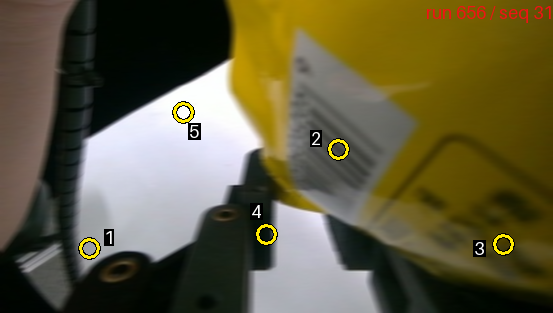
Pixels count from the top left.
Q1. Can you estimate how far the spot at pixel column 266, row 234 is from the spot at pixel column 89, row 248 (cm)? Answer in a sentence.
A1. The real-world distance between the spot at pixel column 89, row 248 and the spot at pixel column 266, row 234 is approximately 26.0 centimetres.

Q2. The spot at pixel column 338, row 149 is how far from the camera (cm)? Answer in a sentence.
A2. The distance from the camera to the spot at pixel column 338, row 149 is 5.4 centimetres.

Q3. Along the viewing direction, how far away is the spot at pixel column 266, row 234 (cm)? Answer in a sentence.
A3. The depth of the spot at pixel column 266, row 234 is 8.1 centimetres.

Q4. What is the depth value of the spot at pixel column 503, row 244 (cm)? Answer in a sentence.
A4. The image puts the spot at pixel column 503, row 244 at a depth of 5.0 centimetres.

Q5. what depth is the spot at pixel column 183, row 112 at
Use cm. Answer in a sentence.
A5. The spot at pixel column 183, row 112 has a depth from the camera of 36.5 centimetres.

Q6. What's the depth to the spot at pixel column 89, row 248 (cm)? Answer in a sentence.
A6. The depth of the spot at pixel column 89, row 248 is 26.4 centimetres.

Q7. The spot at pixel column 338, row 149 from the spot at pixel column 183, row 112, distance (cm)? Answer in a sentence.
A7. distance from the spot at pixel column 338, row 149 to the spot at pixel column 183, row 112 is roughly 34.2 centimetres

